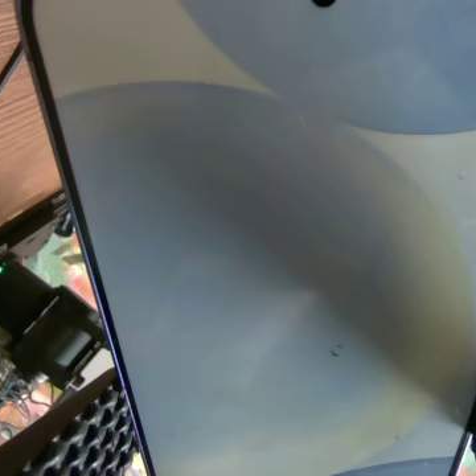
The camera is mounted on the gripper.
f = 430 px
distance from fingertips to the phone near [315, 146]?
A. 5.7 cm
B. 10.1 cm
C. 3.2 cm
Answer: A.
